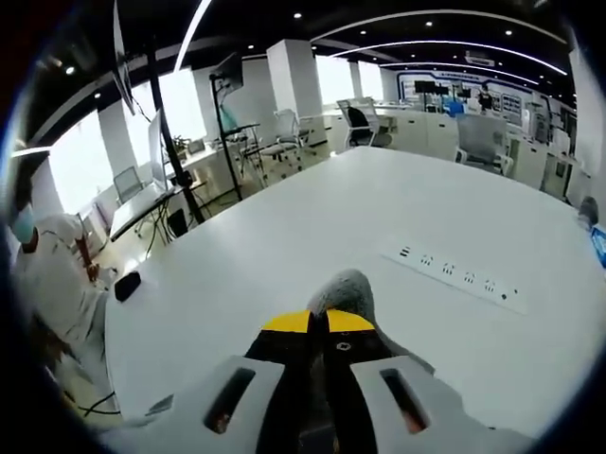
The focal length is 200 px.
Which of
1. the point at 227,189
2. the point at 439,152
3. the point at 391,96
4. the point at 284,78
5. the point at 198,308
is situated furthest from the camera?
the point at 391,96

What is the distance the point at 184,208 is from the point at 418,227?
219.9 cm

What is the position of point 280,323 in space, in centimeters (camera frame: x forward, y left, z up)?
(9.3, 1.7, -5.4)

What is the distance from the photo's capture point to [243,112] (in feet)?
12.868

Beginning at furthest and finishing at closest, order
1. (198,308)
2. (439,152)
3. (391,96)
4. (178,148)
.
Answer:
(391,96), (178,148), (439,152), (198,308)

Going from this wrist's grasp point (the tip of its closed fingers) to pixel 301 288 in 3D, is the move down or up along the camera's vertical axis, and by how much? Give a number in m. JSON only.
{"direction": "down", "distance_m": 0.050}

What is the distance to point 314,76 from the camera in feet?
12.010

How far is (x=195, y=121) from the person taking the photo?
3.462 metres

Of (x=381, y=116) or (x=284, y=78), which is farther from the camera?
(x=284, y=78)

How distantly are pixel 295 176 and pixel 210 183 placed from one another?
98.11 inches

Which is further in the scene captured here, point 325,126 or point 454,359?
point 325,126

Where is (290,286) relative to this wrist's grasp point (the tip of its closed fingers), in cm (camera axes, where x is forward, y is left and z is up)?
(17.6, 4.7, -4.9)

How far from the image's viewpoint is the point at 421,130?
2008mm

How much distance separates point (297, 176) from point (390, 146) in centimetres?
228.9

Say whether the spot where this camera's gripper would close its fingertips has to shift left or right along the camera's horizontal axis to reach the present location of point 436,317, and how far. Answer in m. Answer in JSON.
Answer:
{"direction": "right", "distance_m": 0.153}

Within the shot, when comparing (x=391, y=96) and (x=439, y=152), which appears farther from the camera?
(x=391, y=96)

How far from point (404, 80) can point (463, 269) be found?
7576mm

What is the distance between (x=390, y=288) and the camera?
10.51 inches

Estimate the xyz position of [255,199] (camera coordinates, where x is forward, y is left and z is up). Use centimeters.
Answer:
(60.2, 17.9, 6.7)

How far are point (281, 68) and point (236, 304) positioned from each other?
4568mm

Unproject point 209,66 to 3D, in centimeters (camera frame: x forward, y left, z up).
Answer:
(313.7, 239.8, 358.4)

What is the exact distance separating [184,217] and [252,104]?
3.476 metres

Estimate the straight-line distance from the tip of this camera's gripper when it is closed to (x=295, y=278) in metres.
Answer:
0.196

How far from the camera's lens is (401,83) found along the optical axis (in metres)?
5.317

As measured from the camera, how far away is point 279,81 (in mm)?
3543

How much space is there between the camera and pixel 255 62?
3.617m

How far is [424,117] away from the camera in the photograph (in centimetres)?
192.9
